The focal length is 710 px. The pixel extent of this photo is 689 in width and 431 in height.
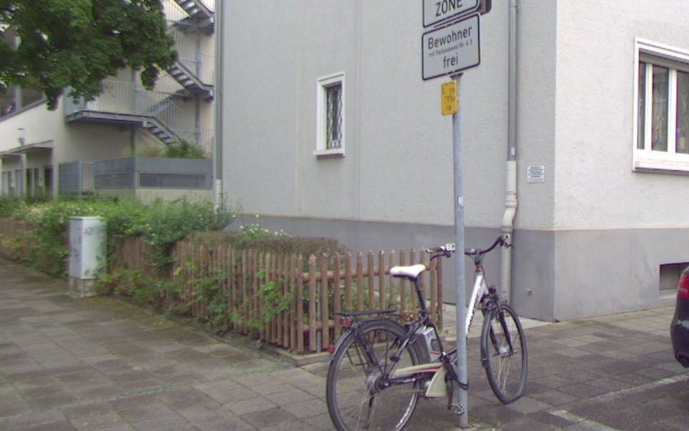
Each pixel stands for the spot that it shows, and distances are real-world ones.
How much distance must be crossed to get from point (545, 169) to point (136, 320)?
493 cm

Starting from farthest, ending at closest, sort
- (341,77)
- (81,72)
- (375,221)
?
(81,72) → (341,77) → (375,221)

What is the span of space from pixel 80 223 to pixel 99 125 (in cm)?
2188

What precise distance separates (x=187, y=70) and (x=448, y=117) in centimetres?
2545

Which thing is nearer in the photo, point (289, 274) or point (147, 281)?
point (289, 274)

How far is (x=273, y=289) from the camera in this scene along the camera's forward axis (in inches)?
256

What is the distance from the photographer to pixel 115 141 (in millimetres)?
31553

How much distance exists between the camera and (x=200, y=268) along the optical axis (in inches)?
314

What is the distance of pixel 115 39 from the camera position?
18.9 meters

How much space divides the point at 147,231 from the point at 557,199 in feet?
16.2

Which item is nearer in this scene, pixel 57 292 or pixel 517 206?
pixel 517 206

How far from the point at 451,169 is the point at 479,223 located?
0.90m

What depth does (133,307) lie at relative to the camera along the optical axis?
30.8 feet

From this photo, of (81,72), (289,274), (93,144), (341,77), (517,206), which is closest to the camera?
(289,274)

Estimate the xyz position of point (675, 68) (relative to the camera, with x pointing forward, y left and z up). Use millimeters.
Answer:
(9086, -4478, 1923)

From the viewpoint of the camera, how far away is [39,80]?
66.0 feet

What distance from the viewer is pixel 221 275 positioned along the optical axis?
7.48 m

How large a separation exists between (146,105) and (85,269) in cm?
2269

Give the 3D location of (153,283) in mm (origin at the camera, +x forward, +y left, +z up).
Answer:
(8381, 2063, -727)

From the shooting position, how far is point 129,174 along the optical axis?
2266 cm

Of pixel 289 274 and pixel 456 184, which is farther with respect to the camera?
pixel 456 184

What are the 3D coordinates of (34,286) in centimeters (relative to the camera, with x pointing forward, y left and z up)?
(1194, 468, -105)

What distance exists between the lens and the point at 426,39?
468cm
